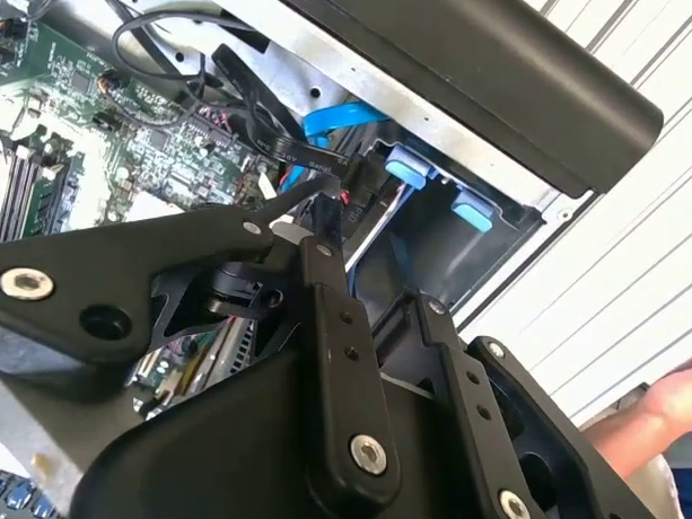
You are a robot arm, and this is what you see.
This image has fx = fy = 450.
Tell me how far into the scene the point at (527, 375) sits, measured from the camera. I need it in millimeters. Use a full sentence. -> Relative to the camera, the point at (527, 375) sits at a depth of 112mm.
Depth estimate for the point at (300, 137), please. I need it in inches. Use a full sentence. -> In this image, the depth of the point at (300, 137) is roughly 8.0in.
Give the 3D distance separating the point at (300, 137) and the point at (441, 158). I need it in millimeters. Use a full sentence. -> The estimated distance from the point at (441, 158) to the point at (300, 137) is 71mm.
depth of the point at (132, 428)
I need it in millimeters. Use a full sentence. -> From the viewpoint of this photo, the point at (132, 428) is 67mm away.
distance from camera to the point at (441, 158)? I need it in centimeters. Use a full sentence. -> The distance between the lens and the point at (441, 158) is 16.6cm.
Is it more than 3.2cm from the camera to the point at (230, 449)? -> Yes.
